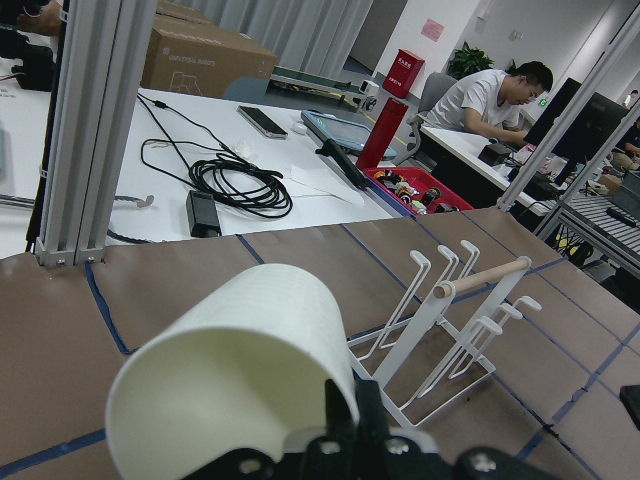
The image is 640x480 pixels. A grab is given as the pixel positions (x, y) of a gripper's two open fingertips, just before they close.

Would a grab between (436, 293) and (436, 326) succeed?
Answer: No

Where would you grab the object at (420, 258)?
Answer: [[390, 268], [426, 292]]

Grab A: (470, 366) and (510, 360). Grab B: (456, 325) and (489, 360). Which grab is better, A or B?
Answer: B

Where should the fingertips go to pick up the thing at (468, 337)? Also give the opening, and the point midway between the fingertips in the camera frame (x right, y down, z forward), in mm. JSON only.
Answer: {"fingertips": [[451, 340], [494, 340]], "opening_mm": 69, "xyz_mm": [166, 108, 510]}

